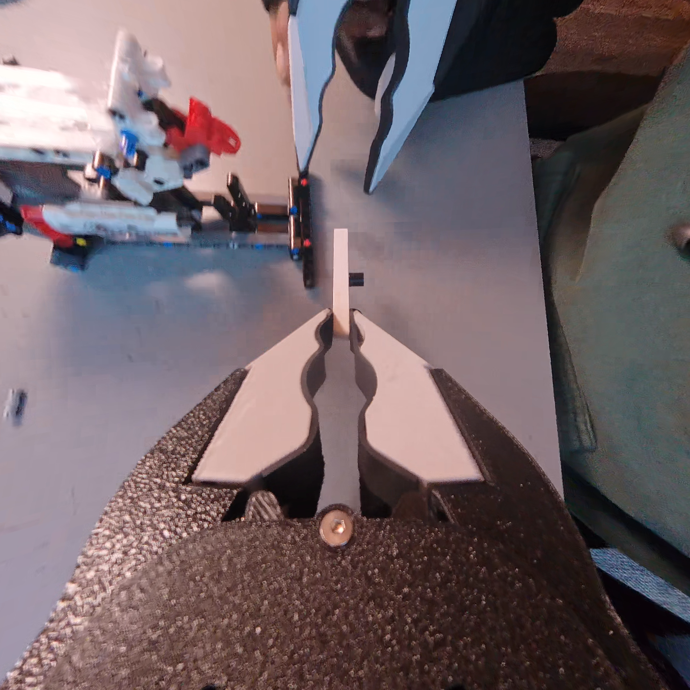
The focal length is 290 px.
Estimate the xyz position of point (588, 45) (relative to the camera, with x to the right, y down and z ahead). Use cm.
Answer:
(108.2, -133.1, 128.5)

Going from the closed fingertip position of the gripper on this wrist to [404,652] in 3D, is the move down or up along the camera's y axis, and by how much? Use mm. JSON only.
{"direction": "down", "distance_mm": 56}

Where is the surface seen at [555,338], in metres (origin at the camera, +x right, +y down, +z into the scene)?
(0.140, -0.004, 0.192)

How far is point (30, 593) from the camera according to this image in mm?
146

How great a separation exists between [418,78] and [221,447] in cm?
20.5

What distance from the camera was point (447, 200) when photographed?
21.7cm

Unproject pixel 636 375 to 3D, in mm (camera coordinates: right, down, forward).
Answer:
(151, 16, 150)

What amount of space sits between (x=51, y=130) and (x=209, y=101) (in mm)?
159

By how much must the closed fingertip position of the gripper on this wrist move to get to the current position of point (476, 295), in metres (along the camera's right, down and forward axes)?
(0.090, -0.019, 0.045)

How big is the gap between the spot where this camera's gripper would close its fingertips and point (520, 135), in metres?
0.226

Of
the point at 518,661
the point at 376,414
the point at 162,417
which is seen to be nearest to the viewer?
the point at 518,661

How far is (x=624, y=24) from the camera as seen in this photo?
4.353 feet

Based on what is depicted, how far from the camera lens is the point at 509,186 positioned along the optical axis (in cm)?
22.2

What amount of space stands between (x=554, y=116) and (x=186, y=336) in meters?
0.442

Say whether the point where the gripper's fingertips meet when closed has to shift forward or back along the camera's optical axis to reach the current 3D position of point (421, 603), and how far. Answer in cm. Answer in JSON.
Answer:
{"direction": "back", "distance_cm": 10.9}

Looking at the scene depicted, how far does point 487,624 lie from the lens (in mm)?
42

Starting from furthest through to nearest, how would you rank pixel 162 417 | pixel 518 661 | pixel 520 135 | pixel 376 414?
pixel 520 135
pixel 162 417
pixel 376 414
pixel 518 661

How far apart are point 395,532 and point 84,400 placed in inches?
8.01

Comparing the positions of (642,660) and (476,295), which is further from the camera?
(476,295)

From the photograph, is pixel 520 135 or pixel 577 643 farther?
pixel 520 135

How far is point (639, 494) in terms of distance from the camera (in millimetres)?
160

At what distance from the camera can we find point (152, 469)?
2.58 inches

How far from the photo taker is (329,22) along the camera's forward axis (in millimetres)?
140

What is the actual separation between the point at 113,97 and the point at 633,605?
47.0 cm

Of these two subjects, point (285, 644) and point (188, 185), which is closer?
point (285, 644)

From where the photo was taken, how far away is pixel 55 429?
16.7 cm

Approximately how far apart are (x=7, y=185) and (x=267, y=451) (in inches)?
7.72
